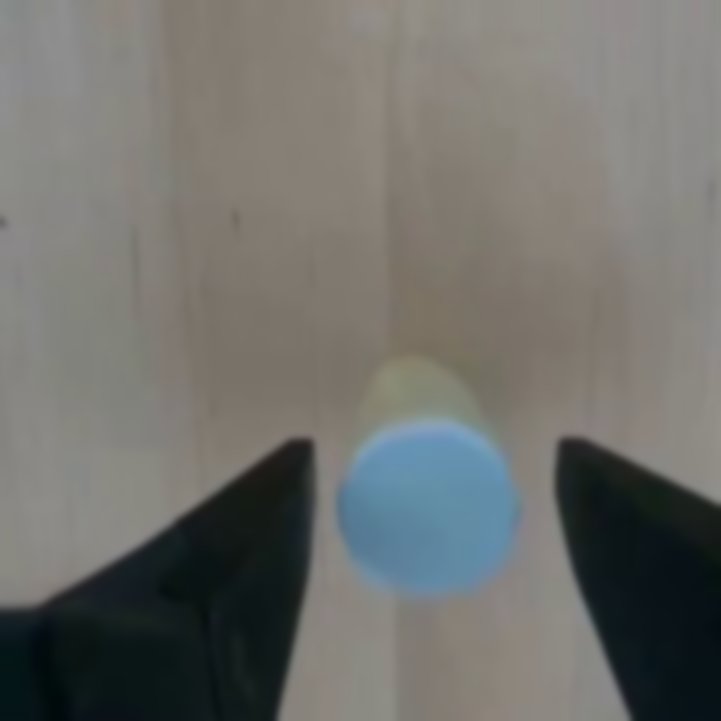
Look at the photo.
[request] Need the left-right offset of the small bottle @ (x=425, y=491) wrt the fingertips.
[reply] 0.4 cm left
